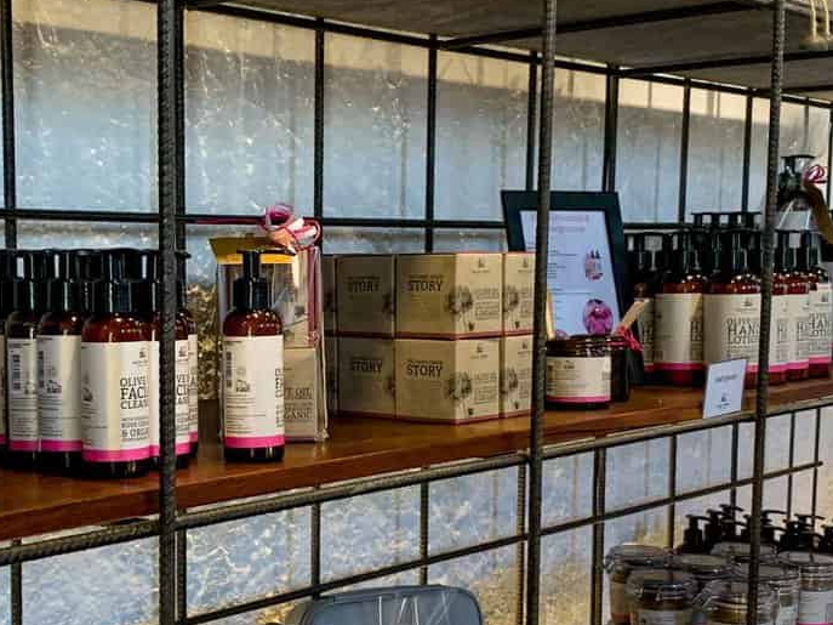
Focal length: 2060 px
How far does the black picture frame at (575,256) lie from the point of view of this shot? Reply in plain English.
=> The black picture frame at (575,256) sits about 6ft away.
